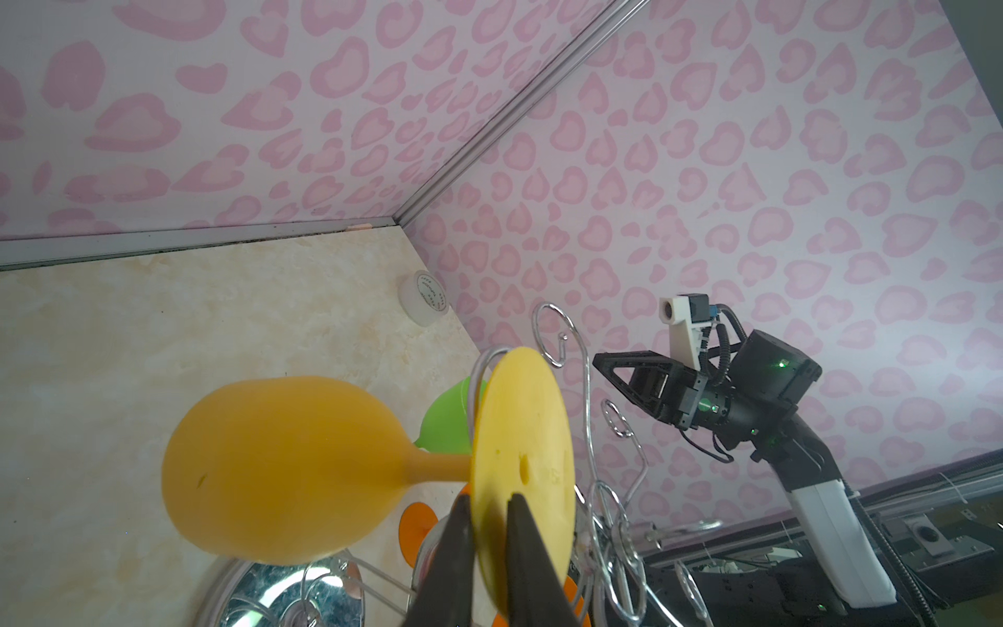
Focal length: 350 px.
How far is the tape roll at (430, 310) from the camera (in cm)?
63.0
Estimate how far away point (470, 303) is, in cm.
88.3
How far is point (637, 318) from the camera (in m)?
0.78
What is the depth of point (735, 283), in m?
0.70
